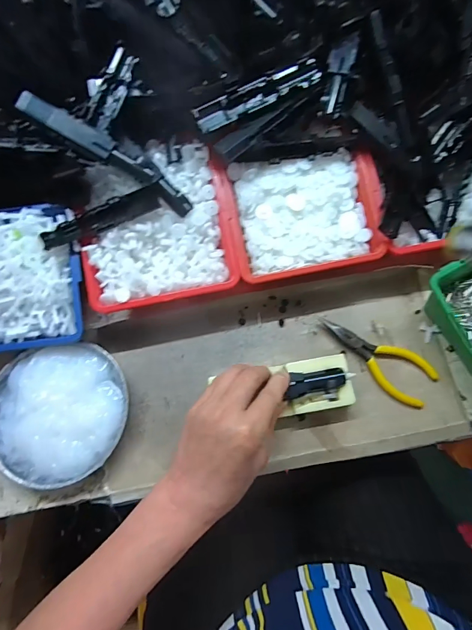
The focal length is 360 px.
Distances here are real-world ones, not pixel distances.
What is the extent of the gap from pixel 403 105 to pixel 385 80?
2.8cm

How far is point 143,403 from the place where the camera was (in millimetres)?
370

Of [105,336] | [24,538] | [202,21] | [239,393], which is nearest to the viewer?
[239,393]

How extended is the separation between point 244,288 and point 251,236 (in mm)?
65

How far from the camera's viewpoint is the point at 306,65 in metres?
0.332

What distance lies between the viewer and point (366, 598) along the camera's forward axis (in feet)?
1.014

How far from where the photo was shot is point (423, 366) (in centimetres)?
36.3

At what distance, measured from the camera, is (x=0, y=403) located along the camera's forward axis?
35.7cm

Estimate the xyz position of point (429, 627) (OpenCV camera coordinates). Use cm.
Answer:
(15.2, 24.6, 28.3)

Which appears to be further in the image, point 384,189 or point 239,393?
point 384,189

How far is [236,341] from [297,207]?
0.496ft

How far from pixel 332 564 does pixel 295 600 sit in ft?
0.205

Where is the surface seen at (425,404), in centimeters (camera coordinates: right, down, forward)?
(19.0, 9.0, 36.2)

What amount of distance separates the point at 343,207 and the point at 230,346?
0.184 meters

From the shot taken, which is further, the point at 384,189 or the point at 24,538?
the point at 24,538

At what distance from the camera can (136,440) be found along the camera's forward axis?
0.361 metres

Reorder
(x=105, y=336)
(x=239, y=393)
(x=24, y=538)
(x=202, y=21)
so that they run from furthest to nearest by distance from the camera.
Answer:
1. (x=24, y=538)
2. (x=105, y=336)
3. (x=202, y=21)
4. (x=239, y=393)

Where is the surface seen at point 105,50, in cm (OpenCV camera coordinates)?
(-11.8, -23.8, 32.5)

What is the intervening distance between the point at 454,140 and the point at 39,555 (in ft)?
2.911

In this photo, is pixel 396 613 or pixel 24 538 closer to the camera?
pixel 396 613

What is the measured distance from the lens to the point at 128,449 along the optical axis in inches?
14.14

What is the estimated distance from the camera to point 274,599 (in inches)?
13.13

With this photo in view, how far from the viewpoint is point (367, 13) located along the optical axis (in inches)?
12.85
